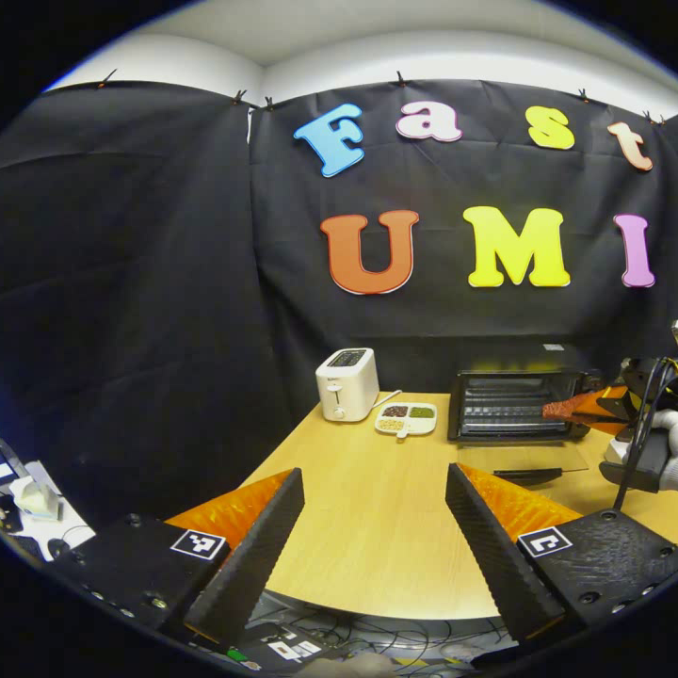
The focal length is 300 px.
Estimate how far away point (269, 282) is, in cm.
92.3
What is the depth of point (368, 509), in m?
0.439
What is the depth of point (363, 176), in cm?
82.9
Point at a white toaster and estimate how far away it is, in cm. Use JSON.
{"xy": [347, 383], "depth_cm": 69.7}
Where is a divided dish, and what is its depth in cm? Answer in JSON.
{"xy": [407, 417], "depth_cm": 72.3}
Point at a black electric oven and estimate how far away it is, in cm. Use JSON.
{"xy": [517, 402], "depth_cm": 67.1}
